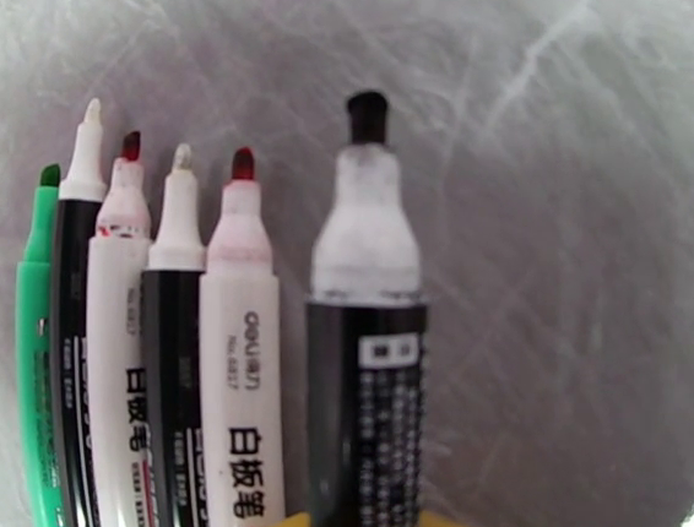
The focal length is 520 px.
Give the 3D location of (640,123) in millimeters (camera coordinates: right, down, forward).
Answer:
(57, -28, 86)

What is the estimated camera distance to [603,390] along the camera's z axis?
86 millimetres

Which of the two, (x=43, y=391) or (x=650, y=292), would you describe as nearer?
(x=650, y=292)

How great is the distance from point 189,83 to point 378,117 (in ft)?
0.234

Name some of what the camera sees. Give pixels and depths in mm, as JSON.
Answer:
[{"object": "table", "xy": [650, 200], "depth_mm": 85}, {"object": "black-barrelled pen", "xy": [366, 408], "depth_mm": 56}]

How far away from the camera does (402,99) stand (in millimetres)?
100

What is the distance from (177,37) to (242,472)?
0.338 ft

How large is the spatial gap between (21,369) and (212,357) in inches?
2.44

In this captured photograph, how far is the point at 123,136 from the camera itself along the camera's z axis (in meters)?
0.119

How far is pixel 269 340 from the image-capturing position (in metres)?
0.092

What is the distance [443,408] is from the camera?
94mm

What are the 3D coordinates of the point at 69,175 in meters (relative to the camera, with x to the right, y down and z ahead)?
(-0.067, -0.021, 0.109)

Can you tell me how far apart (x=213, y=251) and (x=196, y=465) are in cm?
4.2

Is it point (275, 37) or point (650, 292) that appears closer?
point (650, 292)

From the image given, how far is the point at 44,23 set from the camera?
5.31 inches

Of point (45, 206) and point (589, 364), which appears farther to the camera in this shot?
point (45, 206)

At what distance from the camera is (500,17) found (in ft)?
0.310

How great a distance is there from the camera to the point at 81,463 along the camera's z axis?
10.2cm
